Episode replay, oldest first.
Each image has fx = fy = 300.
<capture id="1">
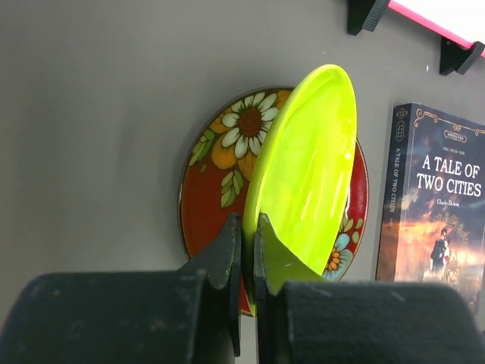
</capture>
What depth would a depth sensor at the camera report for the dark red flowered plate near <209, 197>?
18.7 cm

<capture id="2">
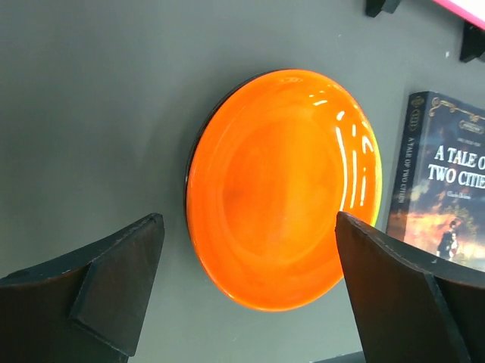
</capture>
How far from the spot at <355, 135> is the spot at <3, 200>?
21.6 cm

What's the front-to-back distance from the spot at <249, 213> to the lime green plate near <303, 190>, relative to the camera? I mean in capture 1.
7.9 cm

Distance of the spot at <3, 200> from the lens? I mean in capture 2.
14.3 cm

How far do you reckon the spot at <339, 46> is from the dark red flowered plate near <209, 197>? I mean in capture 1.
17.0 cm

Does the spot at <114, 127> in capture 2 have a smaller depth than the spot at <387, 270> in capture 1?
Yes

